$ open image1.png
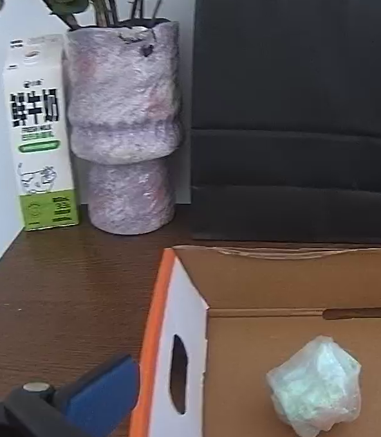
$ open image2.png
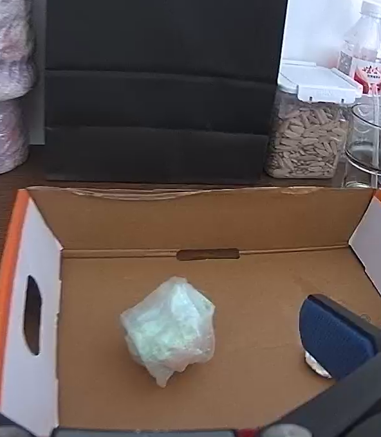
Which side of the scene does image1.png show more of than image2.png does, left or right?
left
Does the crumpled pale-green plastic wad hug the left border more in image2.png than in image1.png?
yes
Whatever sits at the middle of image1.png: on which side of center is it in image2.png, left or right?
left
